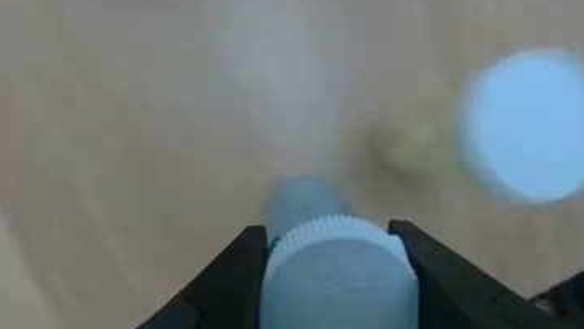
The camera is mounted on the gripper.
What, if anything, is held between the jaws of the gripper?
The gripper is holding a pale bluish object with a ridged rim, which resembles a bottle cap.
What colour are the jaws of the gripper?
Black
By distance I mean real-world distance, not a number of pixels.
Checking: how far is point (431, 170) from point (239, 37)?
Measured in 3D, the distance from point (431, 170) to point (239, 37) is 133mm.
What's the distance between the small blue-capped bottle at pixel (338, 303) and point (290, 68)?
The real-world distance between the small blue-capped bottle at pixel (338, 303) and point (290, 68) is approximately 230mm.
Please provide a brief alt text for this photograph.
Gripper with capped item above wooden surface
